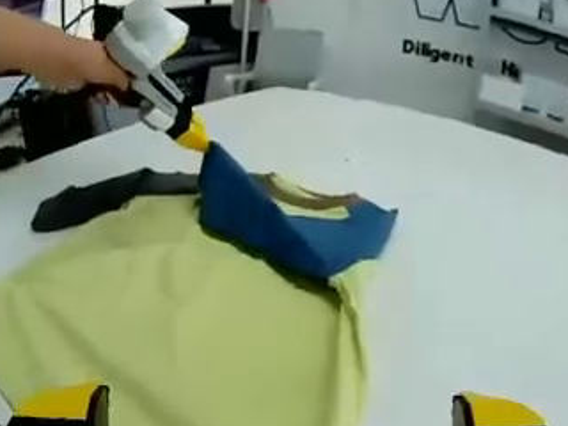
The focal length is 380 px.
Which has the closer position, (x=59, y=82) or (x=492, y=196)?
(x=59, y=82)

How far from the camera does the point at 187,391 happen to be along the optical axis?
220 millimetres

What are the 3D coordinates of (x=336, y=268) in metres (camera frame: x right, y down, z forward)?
(0.046, 0.049, 0.325)

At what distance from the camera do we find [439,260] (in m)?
0.380

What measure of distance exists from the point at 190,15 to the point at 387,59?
6.829ft

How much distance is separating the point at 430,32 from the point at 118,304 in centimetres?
273.6

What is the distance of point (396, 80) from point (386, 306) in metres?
2.591

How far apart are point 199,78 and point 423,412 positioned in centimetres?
251.7

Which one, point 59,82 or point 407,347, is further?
point 59,82

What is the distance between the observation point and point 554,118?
1785mm

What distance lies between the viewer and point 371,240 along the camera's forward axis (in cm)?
38.6

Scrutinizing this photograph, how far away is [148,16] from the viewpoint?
1.023 feet

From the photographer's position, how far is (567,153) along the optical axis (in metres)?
2.006

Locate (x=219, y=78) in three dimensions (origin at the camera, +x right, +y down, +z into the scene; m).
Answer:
(-0.427, -0.900, 2.374)

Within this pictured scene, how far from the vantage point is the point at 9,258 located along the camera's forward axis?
0.325 meters

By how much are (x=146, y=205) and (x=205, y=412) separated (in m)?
0.287

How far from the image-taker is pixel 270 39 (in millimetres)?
2493

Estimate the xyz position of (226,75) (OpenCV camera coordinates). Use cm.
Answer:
(-37.4, -91.1, 234.0)

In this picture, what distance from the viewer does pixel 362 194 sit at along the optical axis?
1.681 feet

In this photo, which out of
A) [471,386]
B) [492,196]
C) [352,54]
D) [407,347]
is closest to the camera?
[471,386]

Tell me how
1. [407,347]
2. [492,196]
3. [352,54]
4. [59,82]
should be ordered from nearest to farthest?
1. [407,347]
2. [59,82]
3. [492,196]
4. [352,54]

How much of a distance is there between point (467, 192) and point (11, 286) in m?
0.626

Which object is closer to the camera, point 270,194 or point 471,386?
point 471,386
